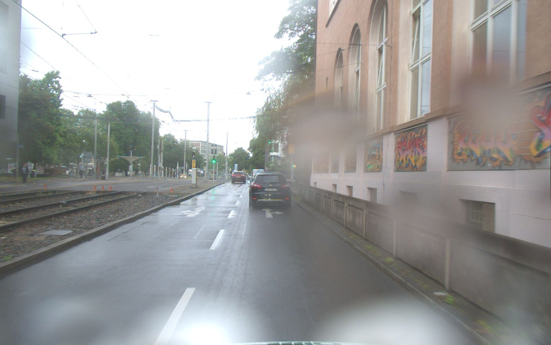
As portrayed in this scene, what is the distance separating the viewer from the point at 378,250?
8.30m

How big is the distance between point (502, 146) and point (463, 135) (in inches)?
67.1

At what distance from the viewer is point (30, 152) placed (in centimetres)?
5384

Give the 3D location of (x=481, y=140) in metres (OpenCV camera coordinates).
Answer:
(4.09, -0.57, 9.41)

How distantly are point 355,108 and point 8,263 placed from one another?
60.9 ft

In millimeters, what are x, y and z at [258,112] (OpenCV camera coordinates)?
(-2601, -6553, 55674)

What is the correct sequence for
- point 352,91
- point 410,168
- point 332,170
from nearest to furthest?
point 410,168
point 352,91
point 332,170

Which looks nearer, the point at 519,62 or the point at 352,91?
the point at 519,62

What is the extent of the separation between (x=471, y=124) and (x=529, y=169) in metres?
2.46

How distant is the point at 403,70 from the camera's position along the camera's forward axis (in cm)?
1496

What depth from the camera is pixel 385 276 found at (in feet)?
22.4

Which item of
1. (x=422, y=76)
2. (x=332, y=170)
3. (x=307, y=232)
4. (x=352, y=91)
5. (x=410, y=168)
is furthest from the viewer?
(x=332, y=170)

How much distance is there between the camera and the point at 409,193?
14.1 metres

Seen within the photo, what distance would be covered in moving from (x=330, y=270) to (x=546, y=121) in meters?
3.96

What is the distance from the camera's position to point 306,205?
19.6 metres

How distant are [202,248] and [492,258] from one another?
589 cm

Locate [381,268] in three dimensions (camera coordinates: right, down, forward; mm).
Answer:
(1597, 1487, 7307)

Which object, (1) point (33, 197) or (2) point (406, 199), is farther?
(1) point (33, 197)

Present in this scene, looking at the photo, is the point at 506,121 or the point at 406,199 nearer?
the point at 506,121

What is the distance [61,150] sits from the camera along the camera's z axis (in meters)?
71.3

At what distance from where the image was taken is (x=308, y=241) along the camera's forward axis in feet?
33.4

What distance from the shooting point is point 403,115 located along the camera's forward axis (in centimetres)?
1496

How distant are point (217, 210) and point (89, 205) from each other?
598 centimetres
